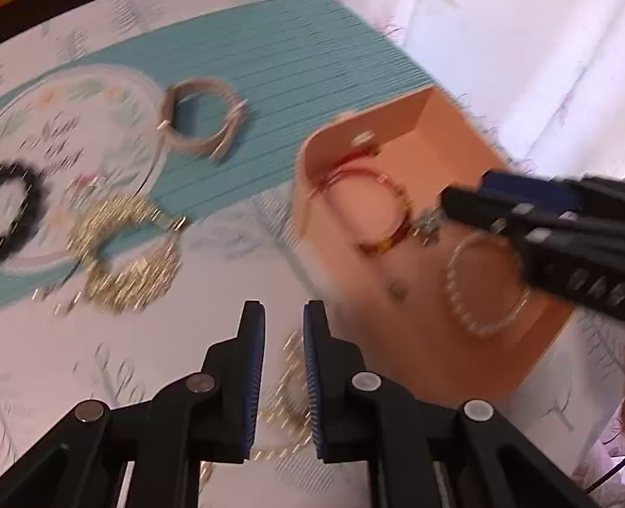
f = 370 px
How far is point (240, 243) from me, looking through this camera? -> 21.9 cm
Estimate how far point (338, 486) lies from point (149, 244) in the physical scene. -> 17.9 cm
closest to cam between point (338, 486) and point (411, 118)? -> Point (338, 486)
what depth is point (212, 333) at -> 19.5 cm
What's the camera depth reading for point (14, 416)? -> 15.2 cm
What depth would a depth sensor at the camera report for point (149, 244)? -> 20.9 cm
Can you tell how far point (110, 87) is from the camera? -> 25.9 cm
